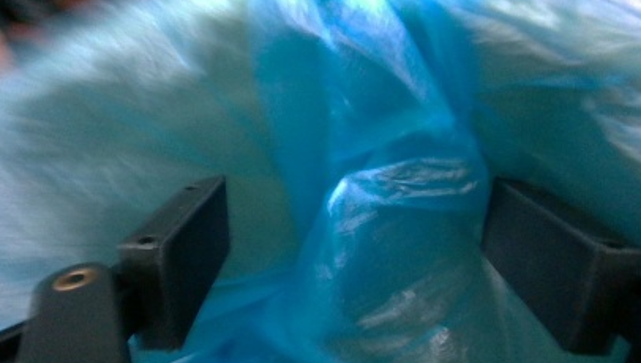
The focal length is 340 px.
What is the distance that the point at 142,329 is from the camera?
69mm

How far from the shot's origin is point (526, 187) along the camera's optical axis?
0.089 m

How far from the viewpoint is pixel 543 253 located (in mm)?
75

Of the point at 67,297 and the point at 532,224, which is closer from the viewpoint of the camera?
the point at 67,297

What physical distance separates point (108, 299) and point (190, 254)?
21 mm

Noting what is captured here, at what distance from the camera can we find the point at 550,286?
7.3 centimetres

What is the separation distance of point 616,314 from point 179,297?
0.282 feet

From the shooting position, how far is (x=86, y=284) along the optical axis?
0.061 metres

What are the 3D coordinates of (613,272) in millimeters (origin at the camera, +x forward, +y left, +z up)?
(62, -53, -17)

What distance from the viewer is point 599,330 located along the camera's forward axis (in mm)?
65

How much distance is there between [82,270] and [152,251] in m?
0.014

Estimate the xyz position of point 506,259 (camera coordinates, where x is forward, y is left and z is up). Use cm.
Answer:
(8.9, -4.8, -2.0)

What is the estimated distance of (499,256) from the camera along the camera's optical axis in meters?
0.091

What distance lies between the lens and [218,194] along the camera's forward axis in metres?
0.094

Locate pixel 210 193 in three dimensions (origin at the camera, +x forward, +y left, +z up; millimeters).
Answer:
(89, 28, -3)

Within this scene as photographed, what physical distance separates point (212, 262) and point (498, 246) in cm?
7.6

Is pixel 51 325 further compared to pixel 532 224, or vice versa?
pixel 532 224

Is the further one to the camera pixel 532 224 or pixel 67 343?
pixel 532 224

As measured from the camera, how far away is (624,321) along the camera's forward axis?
0.063m

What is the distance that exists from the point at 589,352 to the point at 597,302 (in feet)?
0.038

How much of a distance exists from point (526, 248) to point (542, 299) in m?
0.012
